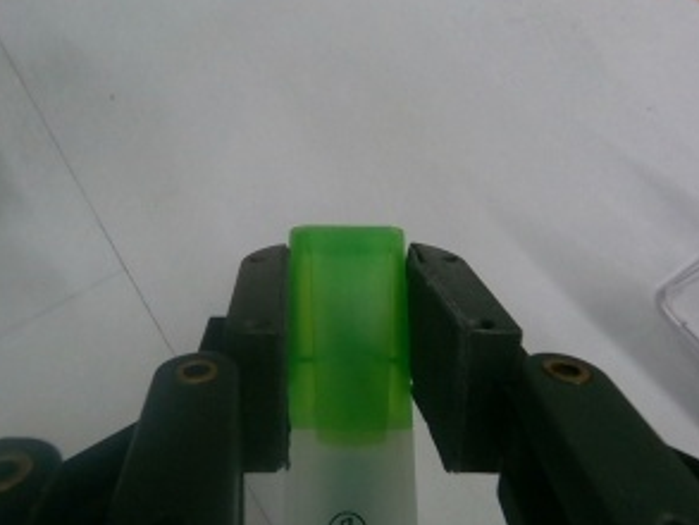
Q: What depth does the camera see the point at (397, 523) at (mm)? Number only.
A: 76
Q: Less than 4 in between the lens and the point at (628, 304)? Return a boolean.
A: false
